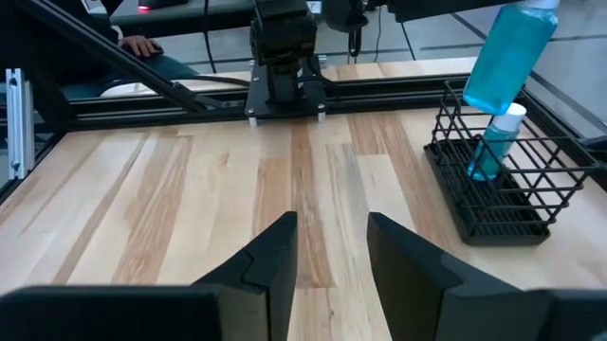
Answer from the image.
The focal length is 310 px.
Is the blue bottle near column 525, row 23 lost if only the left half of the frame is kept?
yes
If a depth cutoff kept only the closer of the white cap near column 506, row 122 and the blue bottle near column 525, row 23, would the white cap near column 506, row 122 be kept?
no
